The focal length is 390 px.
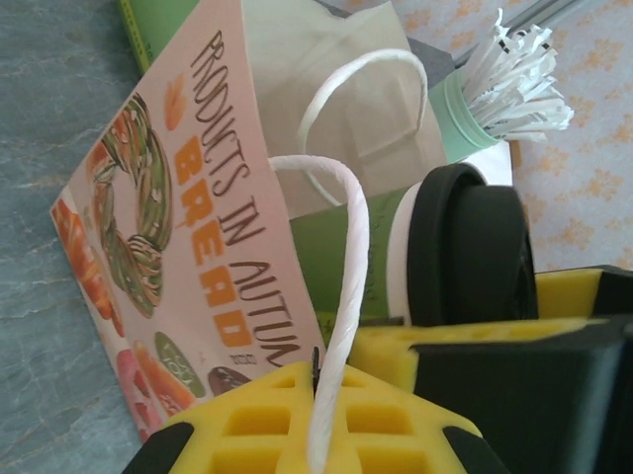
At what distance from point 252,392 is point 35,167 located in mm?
335

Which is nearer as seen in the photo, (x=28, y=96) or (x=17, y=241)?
(x=17, y=241)

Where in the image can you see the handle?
(348,247)

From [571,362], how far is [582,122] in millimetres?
790

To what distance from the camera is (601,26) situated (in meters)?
0.661

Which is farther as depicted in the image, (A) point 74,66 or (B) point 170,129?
(A) point 74,66

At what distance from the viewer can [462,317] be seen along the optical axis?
10.8 cm

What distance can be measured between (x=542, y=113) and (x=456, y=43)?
454 millimetres

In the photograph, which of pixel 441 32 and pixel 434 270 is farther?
pixel 441 32

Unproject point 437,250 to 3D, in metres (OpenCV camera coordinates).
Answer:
(0.034, 0.003, 0.106)

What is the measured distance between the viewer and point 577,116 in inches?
27.40

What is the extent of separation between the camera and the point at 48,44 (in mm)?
347

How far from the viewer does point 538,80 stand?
15.60 inches

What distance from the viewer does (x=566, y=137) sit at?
0.711 m

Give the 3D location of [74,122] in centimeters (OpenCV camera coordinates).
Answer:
(-21.1, -10.2, 34.3)

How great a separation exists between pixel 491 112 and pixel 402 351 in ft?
1.368

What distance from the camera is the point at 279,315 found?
0.360 ft

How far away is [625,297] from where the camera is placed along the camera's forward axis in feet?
0.439
